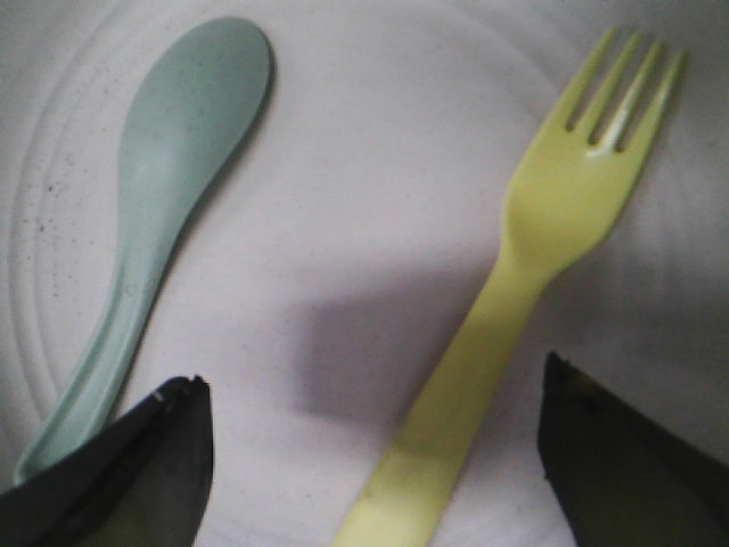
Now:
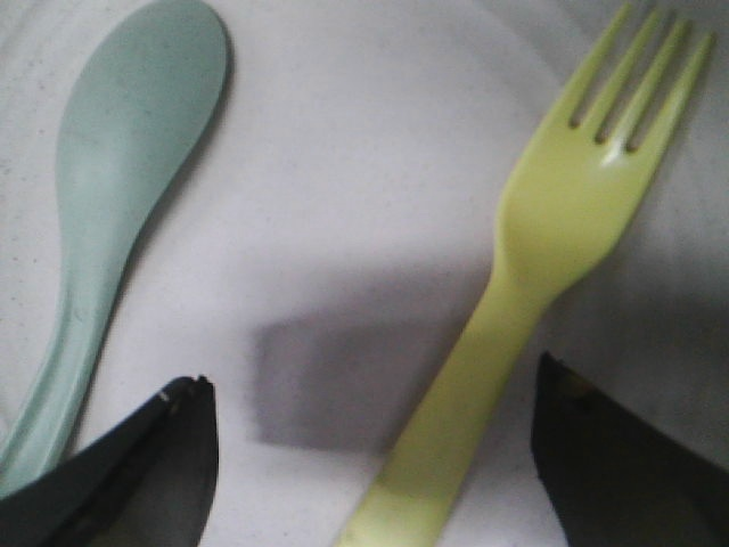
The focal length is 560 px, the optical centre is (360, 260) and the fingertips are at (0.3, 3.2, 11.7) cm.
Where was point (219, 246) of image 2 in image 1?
[256, 231]
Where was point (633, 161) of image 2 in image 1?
[622, 159]
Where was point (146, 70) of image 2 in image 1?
[201, 76]
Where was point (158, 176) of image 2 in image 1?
[207, 167]
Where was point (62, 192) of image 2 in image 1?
[122, 179]
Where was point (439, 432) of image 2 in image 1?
[449, 399]
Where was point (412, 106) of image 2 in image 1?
[430, 112]
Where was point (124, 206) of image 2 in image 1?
[176, 192]
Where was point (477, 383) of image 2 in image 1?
[484, 355]
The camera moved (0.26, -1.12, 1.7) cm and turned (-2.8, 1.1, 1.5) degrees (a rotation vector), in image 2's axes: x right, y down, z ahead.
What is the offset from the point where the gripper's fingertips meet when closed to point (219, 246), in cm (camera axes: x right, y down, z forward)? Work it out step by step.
In image 1: (256, 231)
Lens distortion: small
Corrected for the turn = (256, 231) rotated by (2.8, -1.1, -1.5) degrees = (243, 206)
Shift in y = 206 - 246 = -40 px
Pixels from centre = 206 - 260 = -54 px
Depth = (focal length * move down - pixels from centre * move ahead) / shift = (560 * (-1.12) - (-54) * 1.7) / (-40) = (-627.2 - (-91.8)) / (-40) = -535.4 / (-40) = 13.4 cm
Right of the camera = (x - centre x) * depth / focal length = (219 - 360) * 13.4 / 560 = -3.4 cm
Down from the camera = (y - centre y) * depth / focal length = (246 - 260) * 13.4 / 560 = -0.3 cm
From the fingertips = (right, down, depth) - fingertips = (-3.4, -0.3, 13.4) - (0.3, 3.2, 11.7) = (-3.7, -3.5, 1.7) cm
Between the fingers? no
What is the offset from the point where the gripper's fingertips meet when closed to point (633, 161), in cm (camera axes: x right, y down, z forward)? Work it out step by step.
In image 1: (622, 159)
Lens distortion: small
Corrected for the turn = (622, 159) rotated by (2.8, -1.1, -1.5) degrees = (609, 125)
Shift in y = 125 - 161 = -36 px
Pixels from centre = 125 - 260 = -135 px
Depth = (focal length * move down - pixels from centre * move ahead) / shift = (560 * (-1.12) - (-135) * 1.7) / (-36) = (-627.2 - (-229.5)) / (-36) = -397.7 / (-36) = 11.0 cm
Right of the camera = (x - centre x) * depth / focal length = (633 - 360) * 11.0 / 560 = 5.4 cm
Down from the camera = (y - centre y) * depth / focal length = (161 - 260) * 11.0 / 560 = -1.9 cm
From the fingertips = (right, down, depth) - fingertips = (5.4, -1.9, 11.0) - (0.3, 3.2, 11.7) = (5.1, -5.1, -0.7) cm
Between the fingers? no
